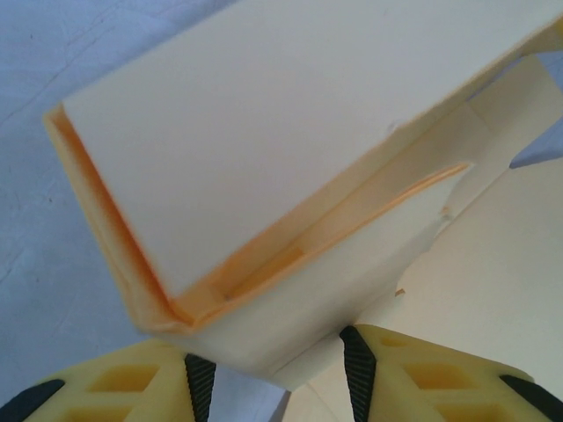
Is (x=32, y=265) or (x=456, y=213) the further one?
(x=456, y=213)

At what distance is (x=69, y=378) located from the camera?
2.47 inches

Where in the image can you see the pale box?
(265, 132)

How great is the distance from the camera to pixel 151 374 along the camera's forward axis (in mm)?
68

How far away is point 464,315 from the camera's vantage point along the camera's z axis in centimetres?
15.2

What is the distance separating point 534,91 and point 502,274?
0.098m

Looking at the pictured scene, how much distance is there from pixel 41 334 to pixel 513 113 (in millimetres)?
230

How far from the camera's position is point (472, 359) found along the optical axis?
6.8cm

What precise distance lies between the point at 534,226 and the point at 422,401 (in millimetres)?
154

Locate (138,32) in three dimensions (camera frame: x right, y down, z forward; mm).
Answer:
(-63, -83, 157)

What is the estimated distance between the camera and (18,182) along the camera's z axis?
0.136 m

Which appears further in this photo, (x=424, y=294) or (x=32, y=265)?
(x=424, y=294)

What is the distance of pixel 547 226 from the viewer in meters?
0.168

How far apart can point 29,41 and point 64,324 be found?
12.1 cm

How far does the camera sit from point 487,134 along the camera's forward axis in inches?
6.48

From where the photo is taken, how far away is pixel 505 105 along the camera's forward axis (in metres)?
0.169

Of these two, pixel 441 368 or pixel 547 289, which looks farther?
pixel 547 289

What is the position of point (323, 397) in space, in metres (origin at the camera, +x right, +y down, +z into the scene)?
(0.018, 0.073, 0.136)
